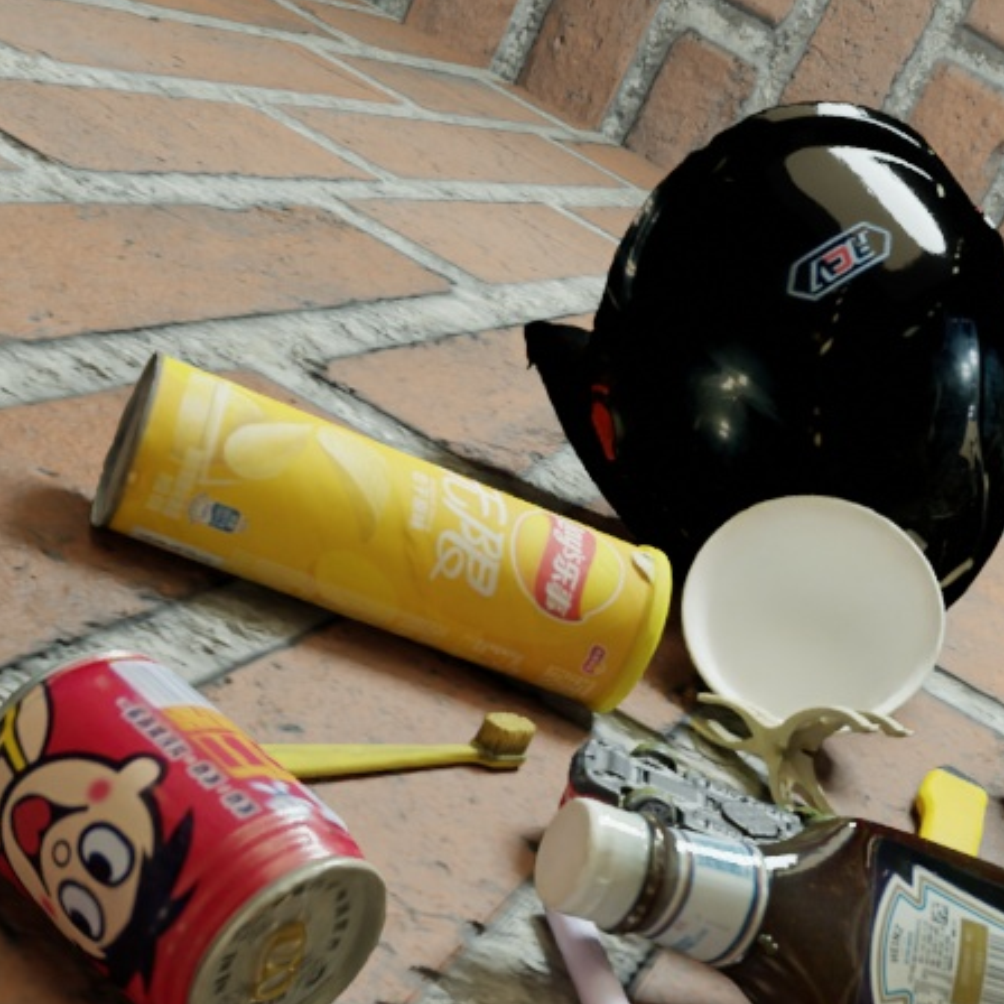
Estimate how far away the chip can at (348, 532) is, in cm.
79.7
